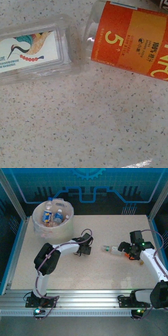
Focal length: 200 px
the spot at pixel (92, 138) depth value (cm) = 23.4
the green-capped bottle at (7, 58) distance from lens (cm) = 17.9
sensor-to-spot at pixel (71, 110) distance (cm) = 23.5
